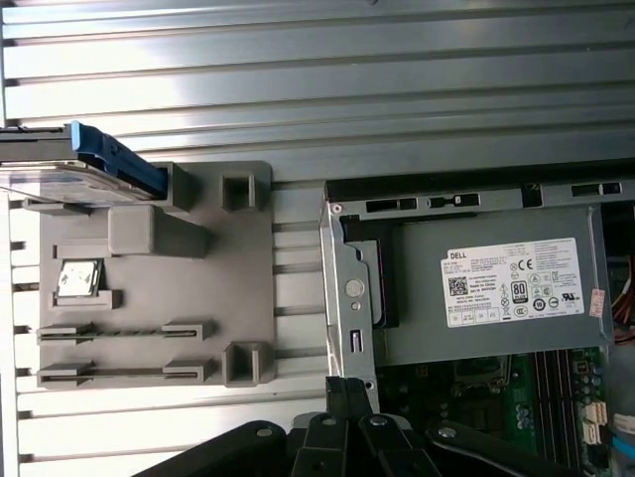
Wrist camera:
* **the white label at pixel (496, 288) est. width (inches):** 1.7
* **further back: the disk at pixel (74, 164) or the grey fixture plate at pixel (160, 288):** grey fixture plate
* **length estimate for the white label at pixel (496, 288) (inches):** 3.0
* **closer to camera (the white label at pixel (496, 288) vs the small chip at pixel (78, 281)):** white label
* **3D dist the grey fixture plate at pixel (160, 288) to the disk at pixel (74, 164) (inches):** 6.5
